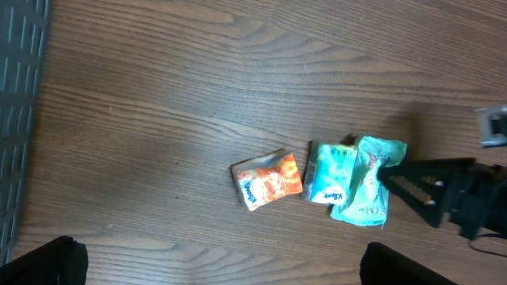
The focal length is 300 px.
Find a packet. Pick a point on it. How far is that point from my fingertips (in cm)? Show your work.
Where the fingertips would meet: pixel (217, 254), depth ≈ 9.5 cm
Packet: pixel (267, 176), depth ≈ 34.0 cm
Ahead = object depth - fingertip depth = 34.0 - 9.5 = 24.5 cm
Right of the fingertips ≈ 5.4 cm
Down from the fingertips ≈ -0.4 cm
Total distance = √(ahead² + right² + down²) = √(24.5² + 5.4² + (-0.4)²) = 25.1 cm
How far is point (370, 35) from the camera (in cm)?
37.4
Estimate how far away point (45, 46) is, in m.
0.31
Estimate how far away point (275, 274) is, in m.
0.39
